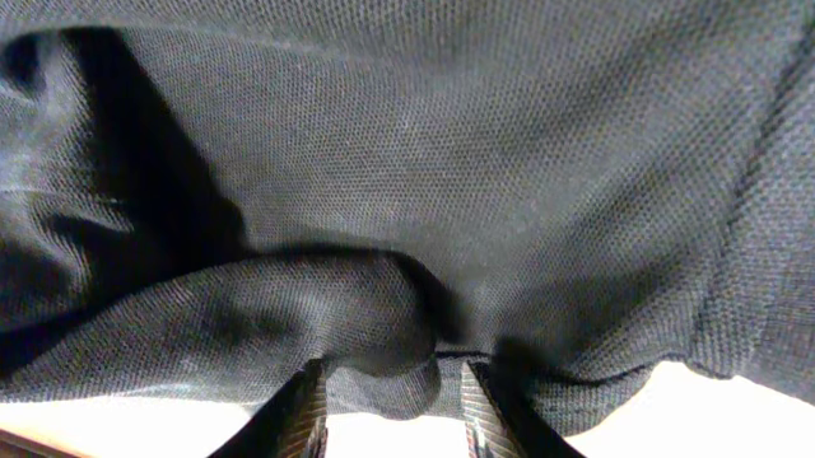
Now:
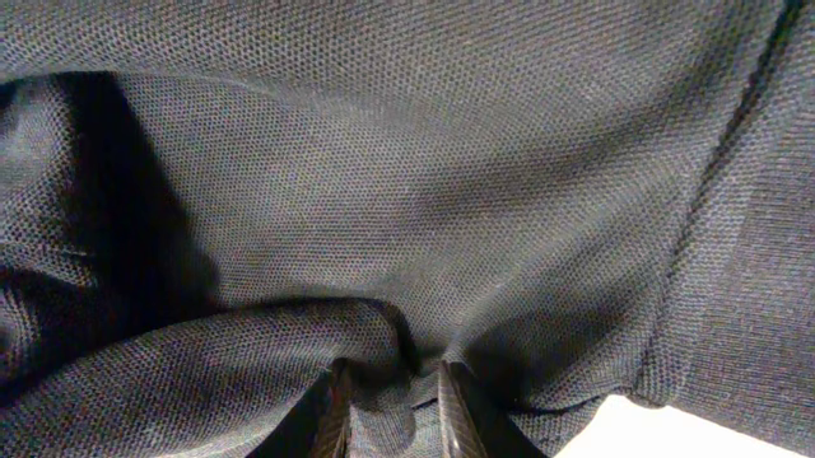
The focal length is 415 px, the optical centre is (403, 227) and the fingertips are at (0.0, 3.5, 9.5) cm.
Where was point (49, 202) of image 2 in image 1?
[77, 155]
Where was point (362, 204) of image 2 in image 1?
[363, 142]
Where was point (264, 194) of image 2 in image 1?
[268, 136]
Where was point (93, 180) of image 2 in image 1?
[112, 131]
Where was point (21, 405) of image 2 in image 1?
[81, 330]
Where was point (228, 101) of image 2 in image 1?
[221, 46]
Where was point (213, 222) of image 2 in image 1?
[229, 167]
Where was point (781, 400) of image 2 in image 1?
out of view
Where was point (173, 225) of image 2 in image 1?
[195, 172]
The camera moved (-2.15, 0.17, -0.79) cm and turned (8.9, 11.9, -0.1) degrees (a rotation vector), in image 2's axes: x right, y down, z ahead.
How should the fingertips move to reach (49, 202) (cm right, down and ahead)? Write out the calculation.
In image 1: (77, 155)
Lens distortion: small
Without the rotation = (77, 155) rotated by (-8.9, -11.9, 0.1) degrees = (-84, 211)
Parallax in x = -84 - 49 = -133 px
Pixels from centre = -84 - 403 = -487 px
Depth = (focal length * move right - pixels from centre * move ahead) / parallax = (415 * (-2.15) - (-487) * (-0.79)) / (-133) = (-892.25 - 384.73) / (-133) = -1276.98 / (-133) = 9.6 cm
Right of the camera = (x - centre x) * depth / focal length = (49 - 403) * 9.6 / 415 = -8.2 cm
Down from the camera = (y - centre y) * depth / focal length = (202 - 227) * 9.6 / 415 = -0.6 cm
From the fingertips = (right, down, depth) - fingertips = (-8.2, -0.6, 9.6) - (0.0, 3.5, 9.5) = (-8.2, -4.1, 0.1) cm
Would closing now pinch that exact spot? no
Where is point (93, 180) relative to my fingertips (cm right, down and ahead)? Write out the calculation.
In image 1: (112, 131)
Lens distortion: small
Without the rotation = (112, 131) rotated by (-8.9, -11.9, 0.1) degrees = (-30, 185)
Parallax in x = -30 - 93 = -123 px
Pixels from centre = -30 - 403 = -433 px
Depth = (focal length * move right - pixels from centre * move ahead) / parallax = (415 * (-2.15) - (-433) * (-0.79)) / (-123) = (-892.25 - 342.07) / (-123) = -1234.32 / (-123) = 10.0 cm
Right of the camera = (x - centre x) * depth / focal length = (93 - 403) * 10.0 / 415 = -7.5 cm
Down from the camera = (y - centre y) * depth / focal length = (180 - 227) * 10.0 / 415 = -1.1 cm
From the fingertips = (right, down, depth) - fingertips = (-7.5, -1.1, 10.0) - (0.0, 3.5, 9.5) = (-7.5, -4.6, 0.5) cm
Would closing now pinch that exact spot? no
